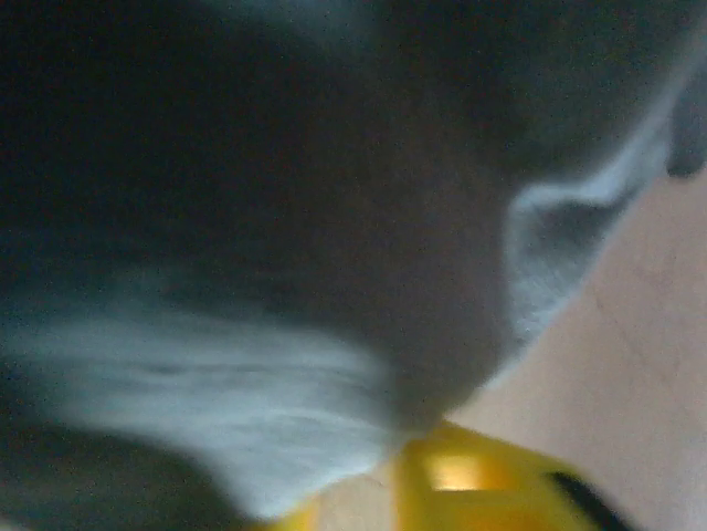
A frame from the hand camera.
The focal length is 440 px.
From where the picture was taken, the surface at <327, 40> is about eight centimetres away.
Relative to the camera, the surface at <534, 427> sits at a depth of thirteen centimetres.
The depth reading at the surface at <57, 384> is eight centimetres.
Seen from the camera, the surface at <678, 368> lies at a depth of sixteen centimetres.
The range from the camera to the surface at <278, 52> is eight centimetres.
